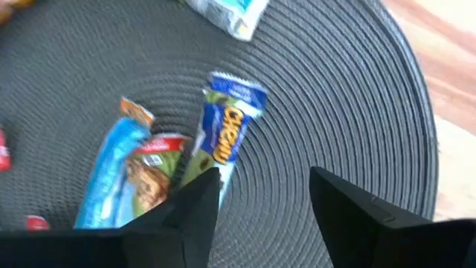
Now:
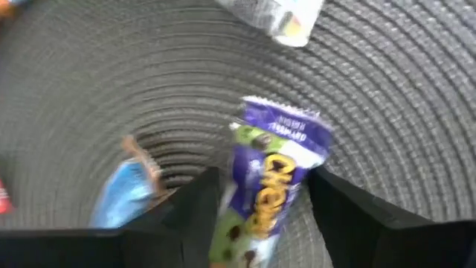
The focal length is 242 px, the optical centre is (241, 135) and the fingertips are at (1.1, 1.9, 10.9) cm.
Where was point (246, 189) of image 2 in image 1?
[212, 132]
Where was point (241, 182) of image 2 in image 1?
[209, 128]
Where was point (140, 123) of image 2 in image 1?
[133, 92]
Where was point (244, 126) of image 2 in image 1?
[211, 91]
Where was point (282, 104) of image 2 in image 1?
[236, 78]
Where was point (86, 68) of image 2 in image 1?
[88, 50]
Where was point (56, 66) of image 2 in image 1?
[61, 47]
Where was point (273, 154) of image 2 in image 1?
[229, 107]
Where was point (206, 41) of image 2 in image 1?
[185, 35]
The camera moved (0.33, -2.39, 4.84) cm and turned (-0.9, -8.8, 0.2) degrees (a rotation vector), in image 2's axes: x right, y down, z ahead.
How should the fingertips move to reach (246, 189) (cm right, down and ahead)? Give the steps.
Same point in image 1: (212, 132)
Lens distortion: small
With the camera's turn undone = (212, 132) rotated by (0.9, 8.8, -0.2) degrees = (249, 128)
Parallax in y = 128 - 189 = -61 px
Pixels from centre = 128 - 135 = -7 px
Depth = (focal length · move down - pixels from centre · move ahead) / parallax = (242 · (-2.39) - (-7) · 4.84) / (-61) = (-578.38 - (-33.88)) / (-61) = -544.5 / (-61) = 8.9 cm
Right of the camera = (x - centre x) · depth / focal length = (246 - 241) · 8.9 / 242 = 0.2 cm
Down from the camera = (y - centre y) · depth / focal length = (189 - 135) · 8.9 / 242 = 2.0 cm
Offset = (right, down, depth) - fingertips = (0.2, 2.0, 8.9) - (1.1, 1.9, 10.9) = (-0.9, 0.1, -2.0) cm
If I closed now, would that point be between the fingertips? yes
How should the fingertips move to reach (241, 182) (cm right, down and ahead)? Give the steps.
Same point in image 1: (209, 128)
Lens distortion: small
With the camera's turn undone = (209, 128) rotated by (0.9, 8.8, -0.2) degrees = (246, 124)
Parallax in y = 124 - 182 = -58 px
Pixels from centre = 124 - 135 = -11 px
Depth = (focal length · move down - pixels from centre · move ahead) / parallax = (242 · (-2.39) - (-11) · 4.84) / (-58) = (-578.38 - (-53.24)) / (-58) = -525.14 / (-58) = 9.1 cm
Right of the camera = (x - centre x) · depth / focal length = (241 - 241) · 9.1 / 242 = 0.0 cm
Down from the camera = (y - centre y) · depth / focal length = (182 - 135) · 9.1 / 242 = 1.8 cm
Offset = (right, down, depth) - fingertips = (0.0, 1.8, 9.1) - (1.1, 1.9, 10.9) = (-1.1, -0.1, -1.8) cm
If I closed now, would that point be between the fingertips? yes
